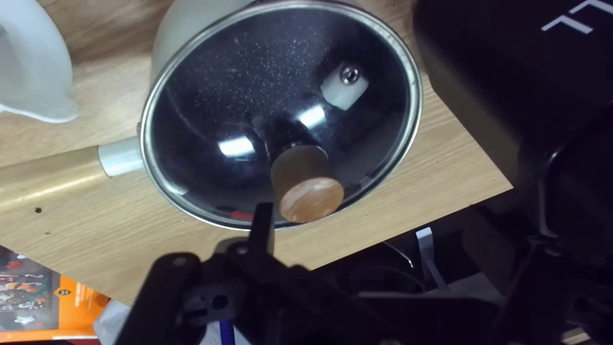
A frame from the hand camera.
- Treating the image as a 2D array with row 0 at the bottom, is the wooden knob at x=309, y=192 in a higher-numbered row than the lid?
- No.
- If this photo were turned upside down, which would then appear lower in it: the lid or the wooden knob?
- The lid.
